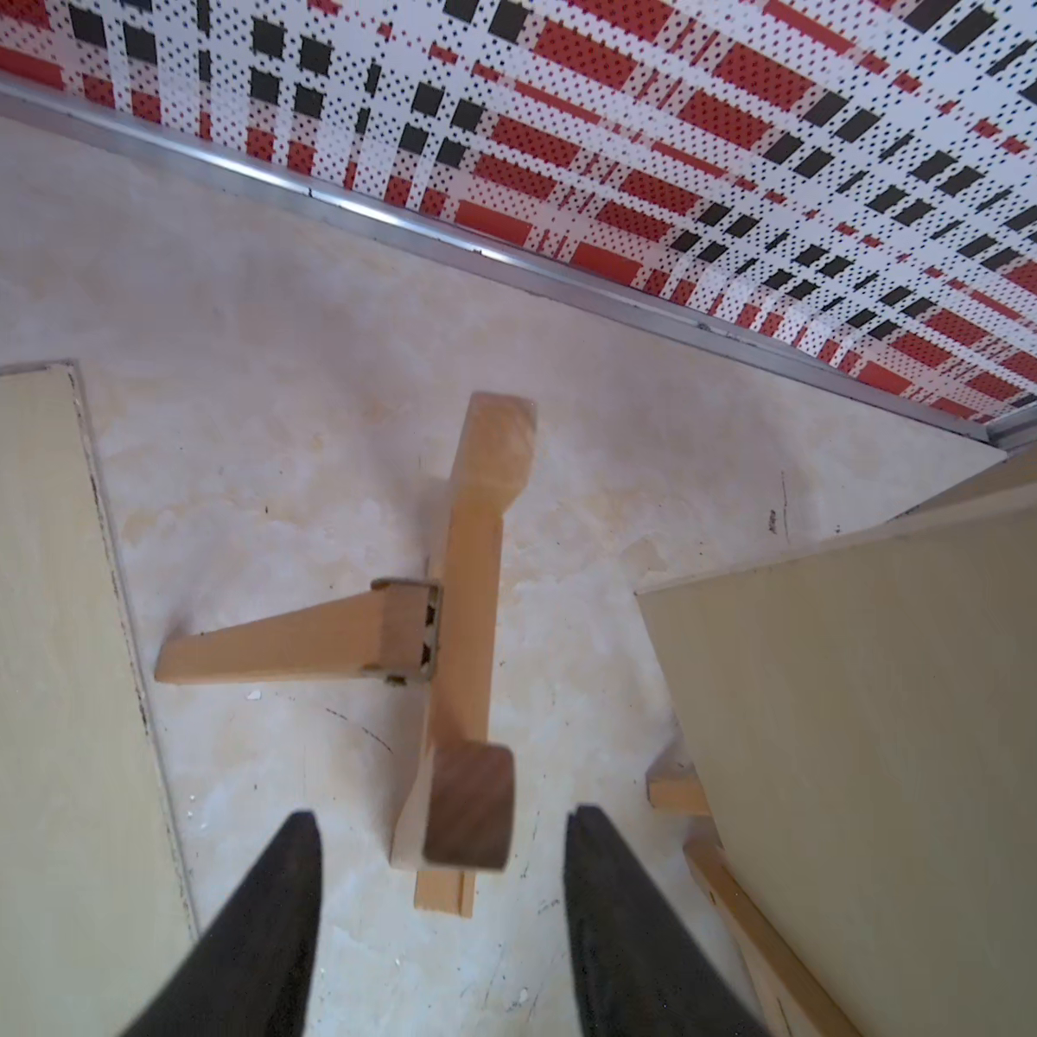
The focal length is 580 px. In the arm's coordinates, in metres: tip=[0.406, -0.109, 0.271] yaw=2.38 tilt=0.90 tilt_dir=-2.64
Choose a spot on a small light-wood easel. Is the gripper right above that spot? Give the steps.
Small light-wood easel: at (406, 632)
Going straight down, the gripper lands at: (431, 839)
Offset right in the image ≈ 0.004 m
Offset up in the image ≈ 0.039 m
Image right, in the arm's axes = (cos(yaw), sin(yaw)) = (cos(2.38), sin(2.38)) = (-0.724, 0.690)
Image up, in the arm's axes = (-sin(yaw), cos(yaw)) = (-0.690, -0.724)
Move = offset right × image right + offset up × image up = 0.004 × (-0.724, 0.690) + 0.039 × (-0.690, -0.724) = (-0.030, -0.025) m
Target = tip + move = (0.406, -0.109) + (-0.030, -0.025) = (0.376, -0.134) m
Distance to move = √((-0.030)² + (-0.025)²) = 0.039 m
Lined up (within 0.02 m)? 0.039 ≥ 0.02, so no
